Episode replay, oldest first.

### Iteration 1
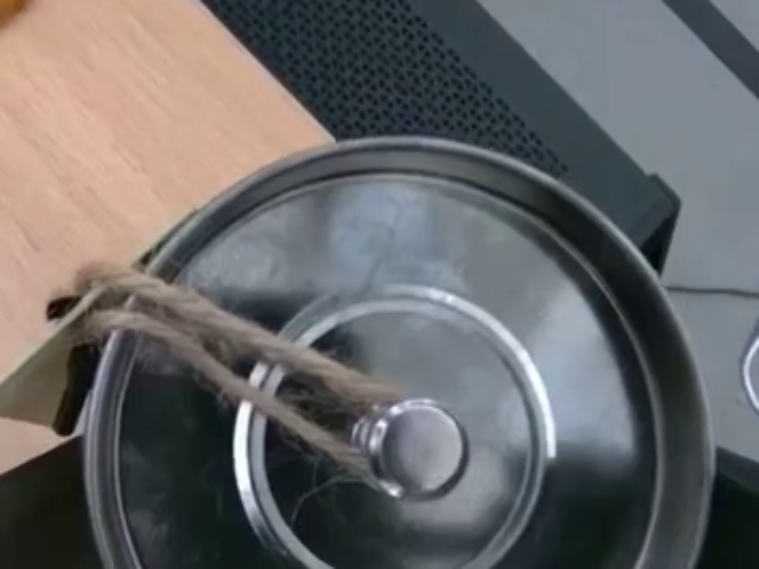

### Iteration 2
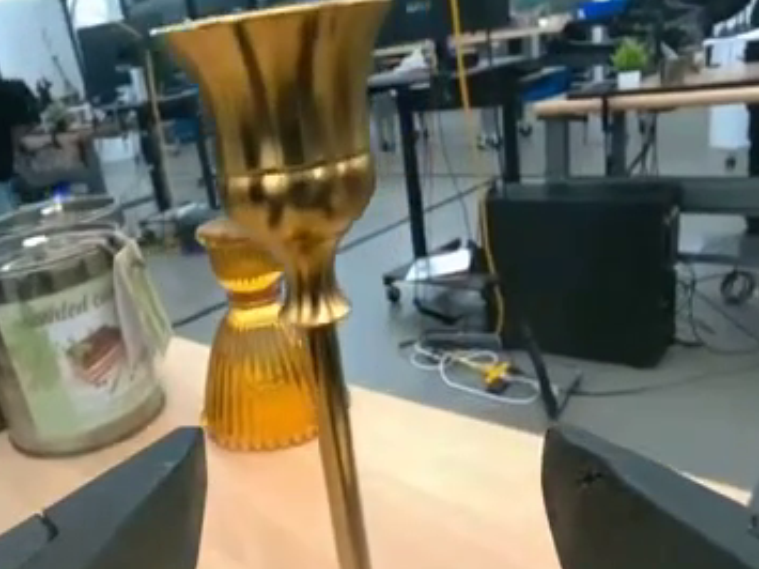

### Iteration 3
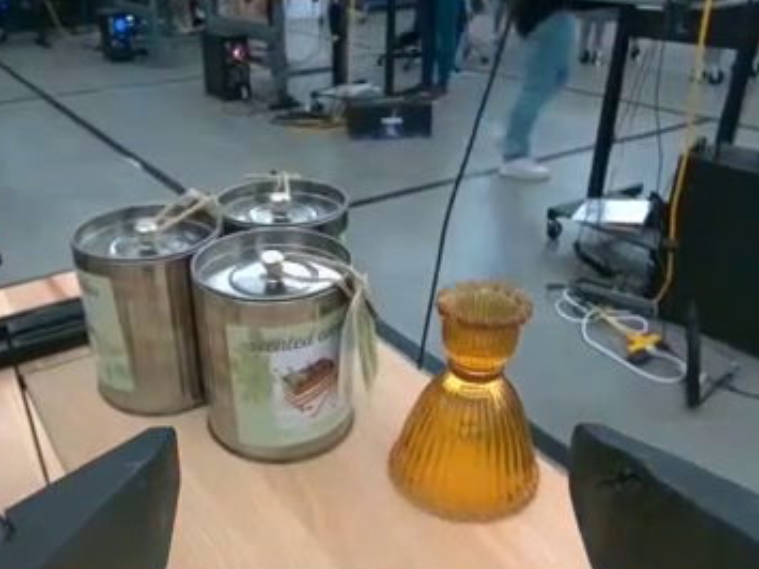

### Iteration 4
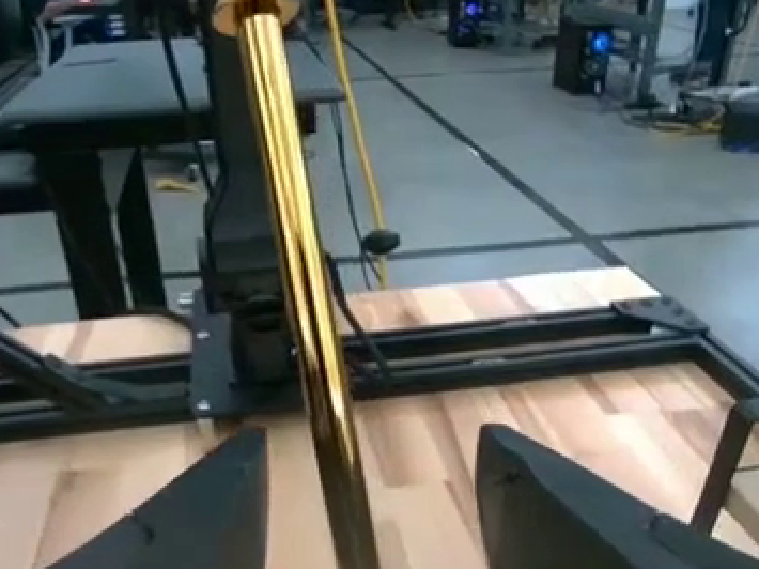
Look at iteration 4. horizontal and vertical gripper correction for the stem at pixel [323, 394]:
Left 9 mm, then up 19 mm
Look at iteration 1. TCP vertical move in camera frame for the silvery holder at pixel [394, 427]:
Up
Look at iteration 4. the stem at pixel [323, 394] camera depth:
85 mm
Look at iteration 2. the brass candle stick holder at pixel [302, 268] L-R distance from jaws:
Left 12 mm
